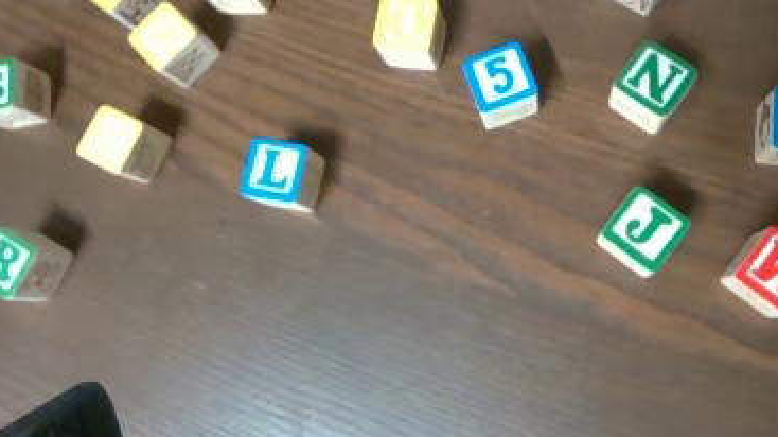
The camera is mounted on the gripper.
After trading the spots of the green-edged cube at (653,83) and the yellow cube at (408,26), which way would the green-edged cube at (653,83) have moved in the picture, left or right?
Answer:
left
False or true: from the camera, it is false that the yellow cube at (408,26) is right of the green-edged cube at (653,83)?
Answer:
true
